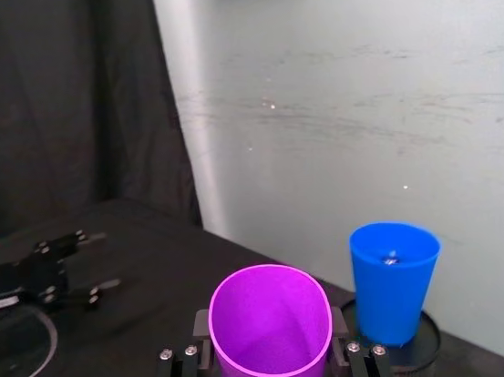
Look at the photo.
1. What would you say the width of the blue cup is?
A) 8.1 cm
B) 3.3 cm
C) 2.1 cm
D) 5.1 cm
D
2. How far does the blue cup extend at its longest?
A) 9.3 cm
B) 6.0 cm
A
